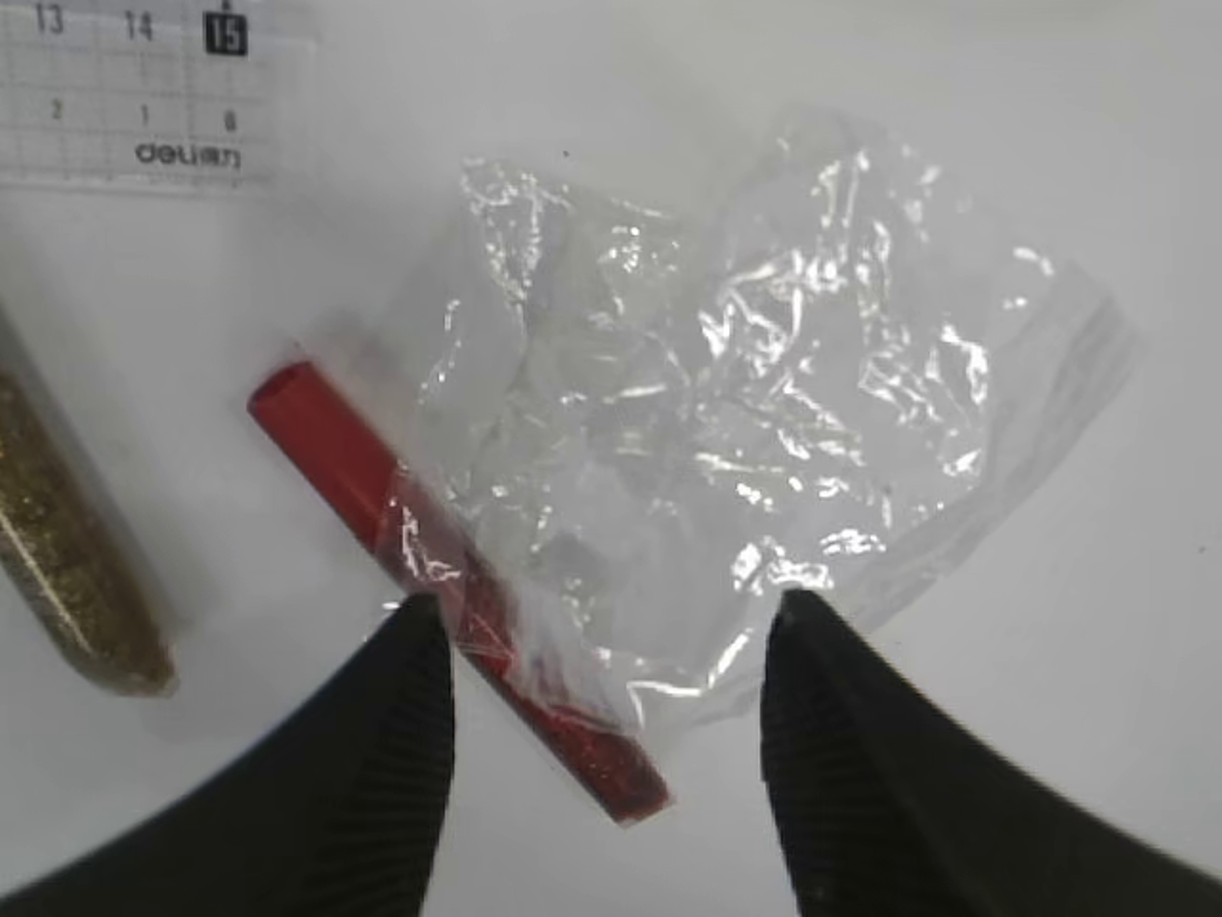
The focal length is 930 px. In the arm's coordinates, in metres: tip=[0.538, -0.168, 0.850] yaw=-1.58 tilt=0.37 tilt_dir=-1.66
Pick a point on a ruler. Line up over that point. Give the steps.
Ruler: pixel (125, 94)
Where the gripper would land: (477, 419)
Error right in the picture ≈ -0.046 m
Error up in the picture ≈ 0.061 m
Picture right, in the arm's axes = (cos(yaw), sin(yaw)) = (cos(-1.58), sin(-1.58)) = (-0.009, -1.000)
Picture up, in the arm's axes = (-sin(yaw), cos(yaw)) = (1.000, -0.009)
Move = error right × picture right + error up × picture up = -0.046 × (-0.009, -1.000) + 0.061 × (1.000, -0.009) = (0.061, 0.045) m
New position = tip + move = (0.538, -0.168) + (0.061, 0.045) = (0.599, -0.123) m
Length of the move = √(0.061² + 0.045²) = 0.076 m
Lined up to begin with (within 0.02 m)? 0.076 ≥ 0.02, so no
